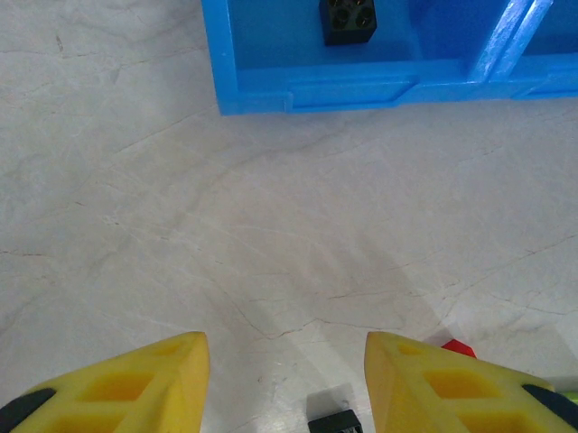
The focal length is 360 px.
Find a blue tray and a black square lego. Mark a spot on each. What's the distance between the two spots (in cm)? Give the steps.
Blue tray: at (434, 50), depth ≈ 23.2 cm
Black square lego: at (348, 20), depth ≈ 23.1 cm
Gap in the image plane ≈ 6.1 cm
Depth gap = 23.2 - 23.1 = 0.1 cm
Total distance = √(gap in the image plane² + depth gap²) = √(6.1² + 0.1²) = 6.1 cm
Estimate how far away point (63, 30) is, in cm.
23.4
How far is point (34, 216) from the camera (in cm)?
22.7
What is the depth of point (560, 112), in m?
0.264
